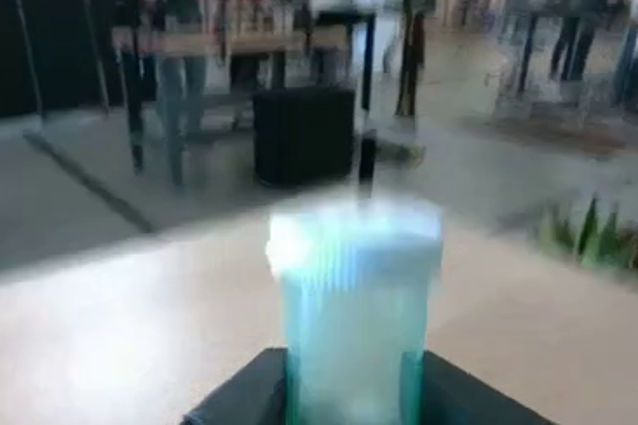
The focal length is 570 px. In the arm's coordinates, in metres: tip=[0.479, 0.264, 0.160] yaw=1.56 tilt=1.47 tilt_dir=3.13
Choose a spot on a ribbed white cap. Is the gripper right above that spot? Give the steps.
Ribbed white cap: pixel (349, 242)
Spot straight below the gripper: (357, 378)
Error right in the image ≈ -0.003 m
Error up in the image ≈ -0.009 m (as if seen from straight overhead; perspective puts the point's pixel above the landing spot)
Image right, in the arm's axes = (cos(yaw), sin(yaw)) = (cos(1.56), sin(1.56)) = (0.011, 1.000)
Image up, in the arm's axes = (-sin(yaw), cos(yaw)) = (-1.000, 0.011)
Move = error right × image right + error up × image up = -0.003 × (0.011, 1.000) + (-0.009) × (-1.000, 0.011) = (0.009, -0.003) m
Goal = tip + move = (0.479, 0.264) + (0.009, -0.003) = (0.488, 0.261) m
Distance to move = √(0.009² + (-0.003)²) = 0.009 m
Lined up (within 0.02 m)? 0.009 < 0.02, so yes
